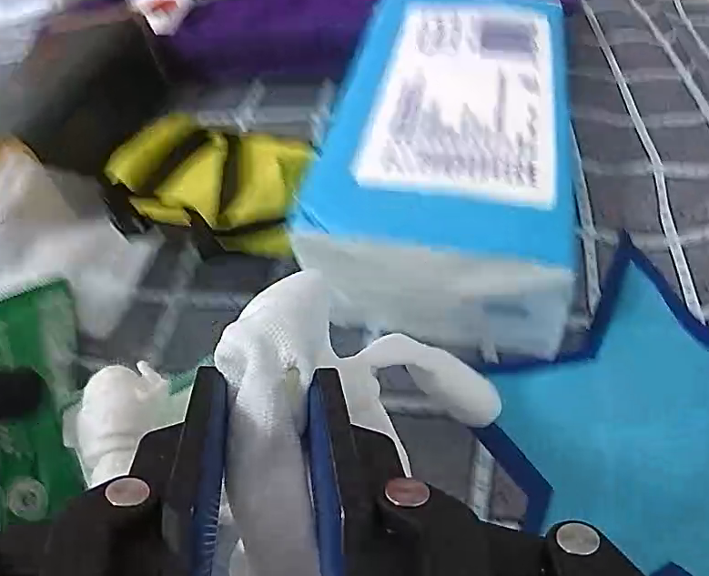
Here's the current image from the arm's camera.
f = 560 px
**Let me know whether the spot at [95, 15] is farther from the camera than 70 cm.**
no

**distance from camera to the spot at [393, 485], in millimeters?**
Its depth is about 82 mm.

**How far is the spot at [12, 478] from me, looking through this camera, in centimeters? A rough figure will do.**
Estimated at 18 cm.

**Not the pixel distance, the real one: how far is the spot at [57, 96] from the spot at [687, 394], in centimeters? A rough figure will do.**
Looks like 30 cm.

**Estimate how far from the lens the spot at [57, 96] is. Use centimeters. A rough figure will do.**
The spot at [57, 96] sits about 23 cm away.

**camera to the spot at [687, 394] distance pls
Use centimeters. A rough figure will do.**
I'd say 17 cm.

